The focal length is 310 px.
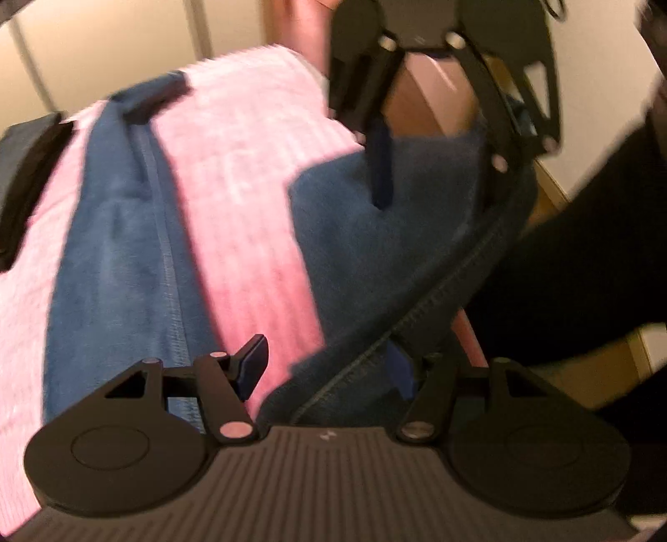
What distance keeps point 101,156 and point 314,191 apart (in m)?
0.312

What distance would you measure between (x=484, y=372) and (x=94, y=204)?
401 millimetres

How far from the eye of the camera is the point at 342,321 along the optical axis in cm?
21.6

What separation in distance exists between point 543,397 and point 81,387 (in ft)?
1.049

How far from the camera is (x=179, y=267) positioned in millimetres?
244

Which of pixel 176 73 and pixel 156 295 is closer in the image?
pixel 156 295

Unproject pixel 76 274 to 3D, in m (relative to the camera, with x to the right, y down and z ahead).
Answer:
(-0.269, -0.005, 0.248)

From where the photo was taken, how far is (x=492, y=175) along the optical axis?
0.484 ft

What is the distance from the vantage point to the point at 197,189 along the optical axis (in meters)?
0.288

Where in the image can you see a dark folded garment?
(29, 166)

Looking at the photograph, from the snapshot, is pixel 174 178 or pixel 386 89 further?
pixel 174 178

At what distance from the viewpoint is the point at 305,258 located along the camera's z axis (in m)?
0.244

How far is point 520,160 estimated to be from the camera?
0.133 metres

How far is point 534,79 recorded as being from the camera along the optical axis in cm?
84.6

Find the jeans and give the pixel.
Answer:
(375,258)

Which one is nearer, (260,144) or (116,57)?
(260,144)

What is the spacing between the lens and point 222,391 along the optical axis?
7.9cm

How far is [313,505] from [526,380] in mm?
71

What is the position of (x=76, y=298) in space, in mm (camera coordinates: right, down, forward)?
(-258, 20, 237)

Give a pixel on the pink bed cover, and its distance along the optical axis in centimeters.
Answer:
(250, 187), 28.5 centimeters
